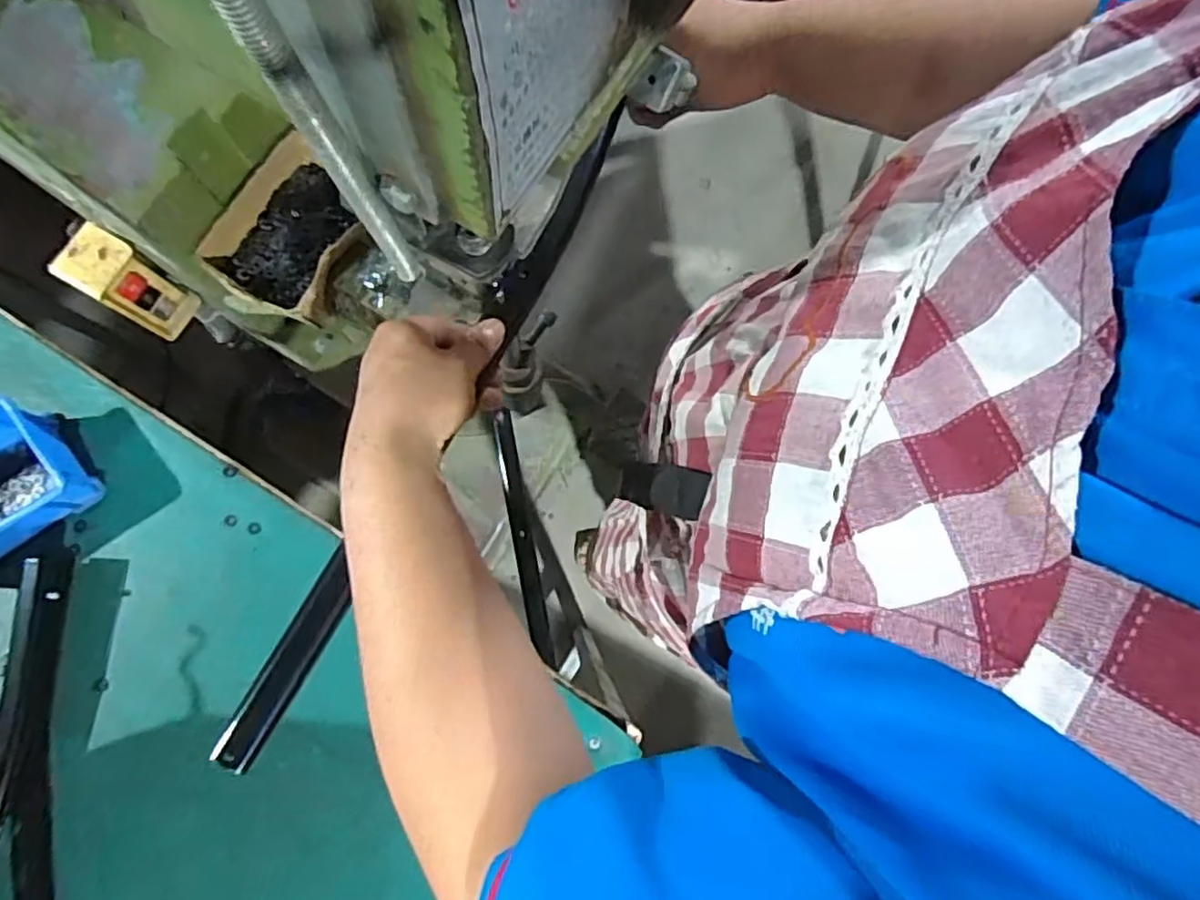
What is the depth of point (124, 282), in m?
0.544
